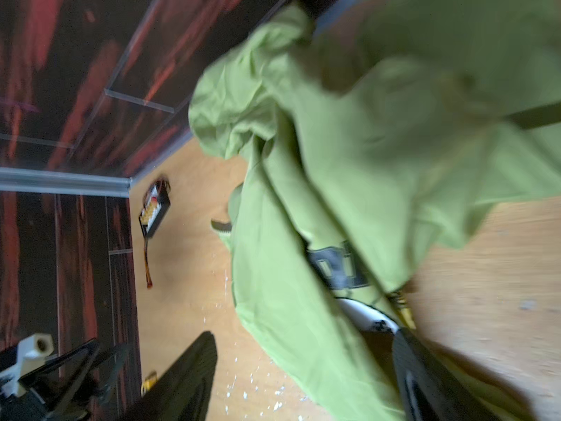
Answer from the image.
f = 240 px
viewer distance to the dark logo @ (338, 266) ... 0.18m
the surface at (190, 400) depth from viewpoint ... 0.08m
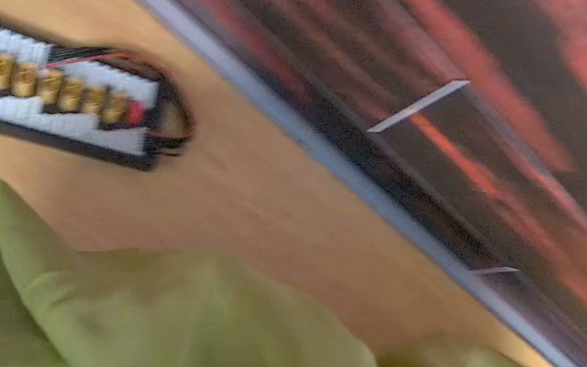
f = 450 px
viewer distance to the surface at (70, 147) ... 0.33m
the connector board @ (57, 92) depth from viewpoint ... 0.32m
